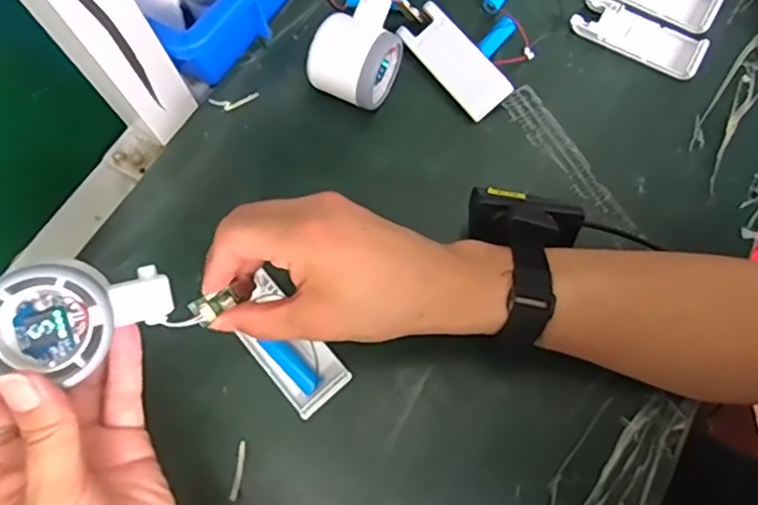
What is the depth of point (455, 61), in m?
0.470
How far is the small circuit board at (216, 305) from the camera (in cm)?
34.7
